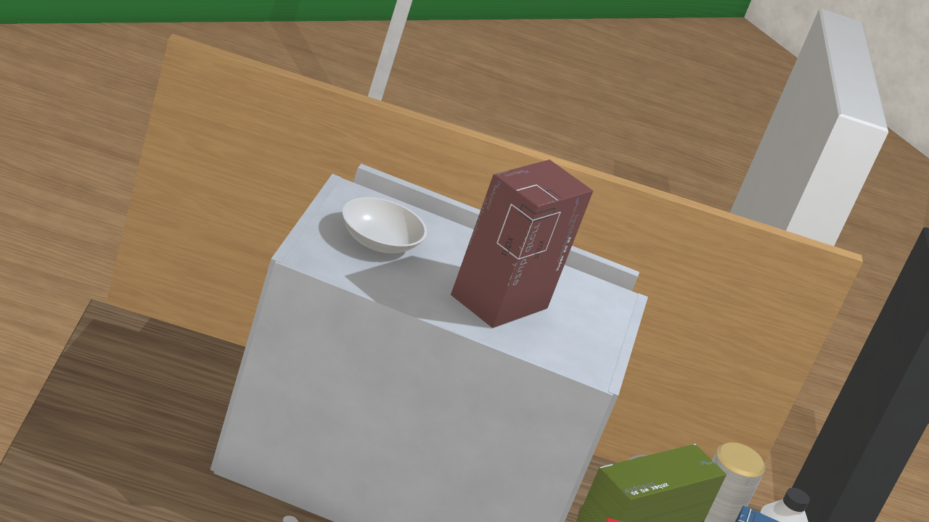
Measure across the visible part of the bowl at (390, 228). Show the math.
Actual span ≈ 9.9 cm
Edges: (342, 212), (423, 239)
Span in pixels = √((423 − 342)² + (239 − 212)²) = 85 px
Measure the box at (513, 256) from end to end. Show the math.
Actual span ≈ 19.7 cm
Edges: (488, 324), (551, 161)
Span in pixels = √((551 − 488)² + (324 − 161)²) = 175 px
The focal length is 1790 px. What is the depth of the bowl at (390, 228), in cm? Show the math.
Depth = focal length × actual span ÷ span in pixels = 1790 × 9.9 ÷ 85 = 208.5 cm
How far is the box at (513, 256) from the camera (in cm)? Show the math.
Depth = focal length × actual span ÷ span in pixels = 1790 × 19.7 ÷ 175 = 201.5 cm
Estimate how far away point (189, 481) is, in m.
2.11
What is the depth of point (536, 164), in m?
2.00
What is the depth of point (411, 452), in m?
2.06
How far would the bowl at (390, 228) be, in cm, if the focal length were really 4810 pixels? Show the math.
Depth = focal length × actual span ÷ span in pixels = 4810 × 9.9 ÷ 85 = 560.2 cm
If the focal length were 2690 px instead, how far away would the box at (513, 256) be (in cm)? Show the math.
Depth = focal length × actual span ÷ span in pixels = 2690 × 19.7 ÷ 175 = 302.8 cm
